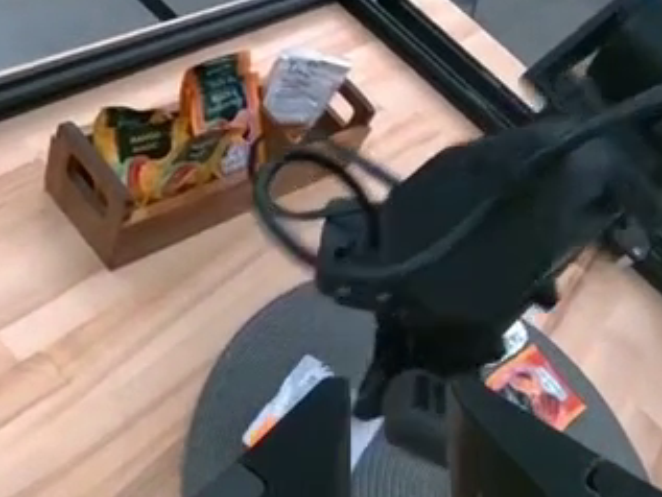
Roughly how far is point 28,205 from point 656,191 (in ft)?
1.214

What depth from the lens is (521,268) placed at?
0.850 ft

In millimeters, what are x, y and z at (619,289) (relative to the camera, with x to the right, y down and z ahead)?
(287, 41, 668)

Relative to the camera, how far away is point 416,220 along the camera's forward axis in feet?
0.886

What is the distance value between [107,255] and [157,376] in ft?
0.281

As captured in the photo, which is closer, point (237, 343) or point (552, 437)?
point (552, 437)

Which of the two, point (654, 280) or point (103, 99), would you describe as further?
point (654, 280)

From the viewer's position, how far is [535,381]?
52.9 cm

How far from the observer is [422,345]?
0.320 m

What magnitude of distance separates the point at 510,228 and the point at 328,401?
0.575ft

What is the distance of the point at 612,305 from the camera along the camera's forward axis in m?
0.645

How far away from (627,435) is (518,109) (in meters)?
0.370

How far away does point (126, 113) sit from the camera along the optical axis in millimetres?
443

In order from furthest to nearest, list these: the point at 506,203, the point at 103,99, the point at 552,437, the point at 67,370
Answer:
the point at 103,99
the point at 67,370
the point at 506,203
the point at 552,437

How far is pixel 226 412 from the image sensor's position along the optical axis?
409 millimetres

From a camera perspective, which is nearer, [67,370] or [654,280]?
[67,370]

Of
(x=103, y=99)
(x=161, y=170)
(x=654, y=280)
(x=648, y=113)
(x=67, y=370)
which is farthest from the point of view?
(x=654, y=280)

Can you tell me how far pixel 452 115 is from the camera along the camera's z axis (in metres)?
0.724

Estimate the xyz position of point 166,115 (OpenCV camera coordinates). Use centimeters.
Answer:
(-11.4, -9.1, 47.7)

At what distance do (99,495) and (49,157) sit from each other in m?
0.216

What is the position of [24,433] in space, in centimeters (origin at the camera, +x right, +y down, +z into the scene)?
(-16.4, 9.9, 35.5)

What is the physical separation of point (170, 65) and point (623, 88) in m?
0.405

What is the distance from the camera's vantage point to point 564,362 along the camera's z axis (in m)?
0.562
